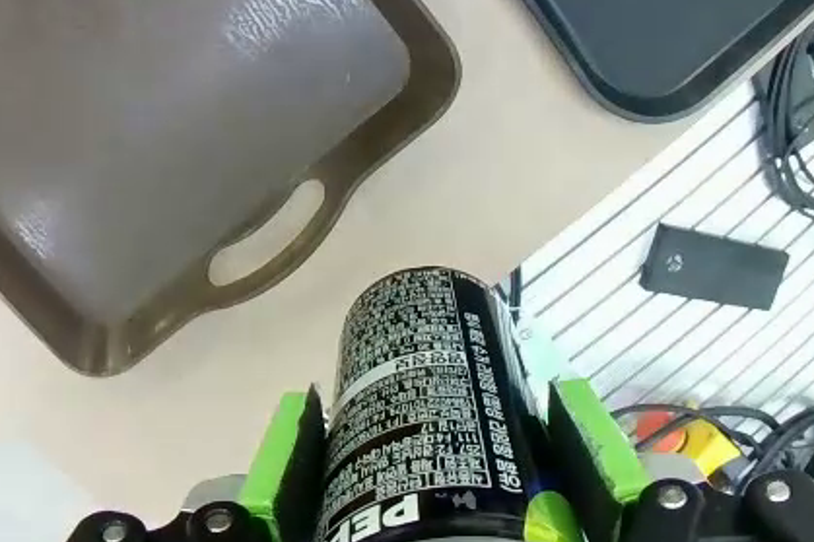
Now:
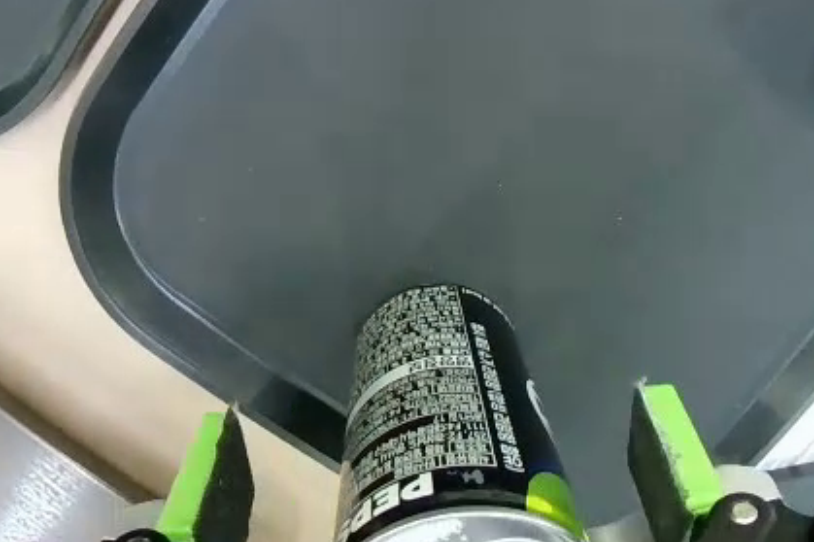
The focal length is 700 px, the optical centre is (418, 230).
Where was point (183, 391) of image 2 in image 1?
out of view
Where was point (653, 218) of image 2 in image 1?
out of view
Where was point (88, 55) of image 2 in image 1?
out of view
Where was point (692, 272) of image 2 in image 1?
out of view
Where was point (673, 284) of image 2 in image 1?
out of view
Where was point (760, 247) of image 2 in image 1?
out of view
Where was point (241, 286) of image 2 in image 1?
out of view
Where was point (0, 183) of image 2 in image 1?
out of view
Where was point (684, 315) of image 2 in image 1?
out of view
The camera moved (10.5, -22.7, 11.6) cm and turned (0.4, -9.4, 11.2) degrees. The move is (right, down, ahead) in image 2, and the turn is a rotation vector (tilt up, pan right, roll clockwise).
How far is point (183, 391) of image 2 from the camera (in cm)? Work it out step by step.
In image 1: out of view, so can't triangulate
Estimated depth ≈ 23.5 cm
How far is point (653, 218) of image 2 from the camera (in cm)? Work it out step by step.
In image 1: out of view, so can't triangulate
Estimated depth ≈ 22.4 cm
